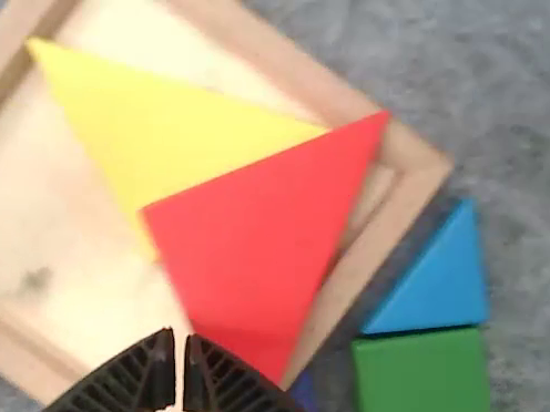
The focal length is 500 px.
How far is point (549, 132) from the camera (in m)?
0.148
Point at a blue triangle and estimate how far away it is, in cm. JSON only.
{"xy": [439, 294], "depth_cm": 14.1}
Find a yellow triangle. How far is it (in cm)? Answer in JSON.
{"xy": [160, 135], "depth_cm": 14.6}
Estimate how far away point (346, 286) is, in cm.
14.3
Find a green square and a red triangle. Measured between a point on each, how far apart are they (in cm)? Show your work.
Green square: pixel (424, 384), depth ≈ 14.1 cm
Red triangle: pixel (246, 240), depth ≈ 13.5 cm
Gap across the image ≈ 6.4 cm
Depth gap = 14.1 − 13.5 = 0.6 cm
Distance = √(gap across the image² + depth gap²) = √(6.4² + 0.6²) = 6.4 cm
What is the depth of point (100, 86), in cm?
14.5
